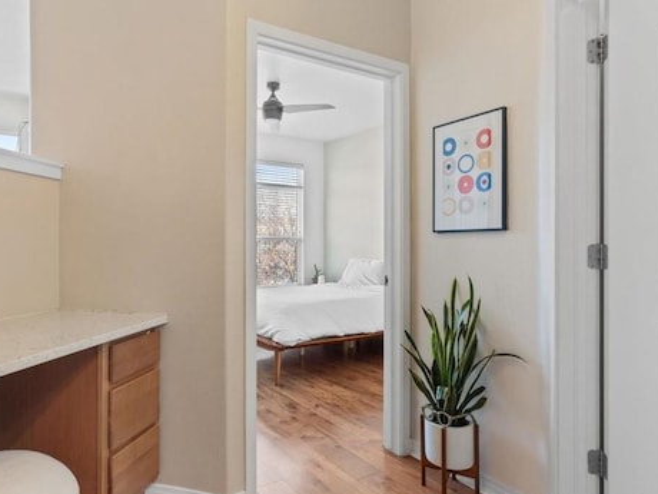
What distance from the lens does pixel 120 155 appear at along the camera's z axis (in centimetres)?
194

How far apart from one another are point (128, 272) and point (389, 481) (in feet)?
5.12

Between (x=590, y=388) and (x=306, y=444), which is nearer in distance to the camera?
(x=590, y=388)

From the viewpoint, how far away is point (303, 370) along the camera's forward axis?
4051 millimetres

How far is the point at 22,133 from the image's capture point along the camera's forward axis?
283 centimetres

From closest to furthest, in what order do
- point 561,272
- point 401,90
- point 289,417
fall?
point 561,272 < point 401,90 < point 289,417

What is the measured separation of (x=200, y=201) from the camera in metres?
1.87

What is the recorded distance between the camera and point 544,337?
1879 mm

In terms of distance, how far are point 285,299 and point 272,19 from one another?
2.78 m

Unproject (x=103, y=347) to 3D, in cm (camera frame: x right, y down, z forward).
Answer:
(-79, 35, 151)

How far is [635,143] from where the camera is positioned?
5.31ft

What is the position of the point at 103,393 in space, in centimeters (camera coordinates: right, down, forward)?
(-79, 51, 152)

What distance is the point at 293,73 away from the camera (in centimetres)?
400

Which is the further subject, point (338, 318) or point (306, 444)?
point (338, 318)

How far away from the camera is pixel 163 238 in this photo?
1894 millimetres

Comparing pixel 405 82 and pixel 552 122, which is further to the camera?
pixel 405 82

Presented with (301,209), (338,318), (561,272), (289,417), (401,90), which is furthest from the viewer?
(301,209)

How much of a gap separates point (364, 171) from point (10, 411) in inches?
208

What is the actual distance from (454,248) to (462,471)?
1006 millimetres

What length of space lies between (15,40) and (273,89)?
224cm

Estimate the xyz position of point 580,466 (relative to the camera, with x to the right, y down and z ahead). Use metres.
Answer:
(0.90, 0.80, 1.77)

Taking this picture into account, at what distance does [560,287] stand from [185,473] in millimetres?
1663

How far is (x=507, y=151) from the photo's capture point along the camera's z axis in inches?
82.2
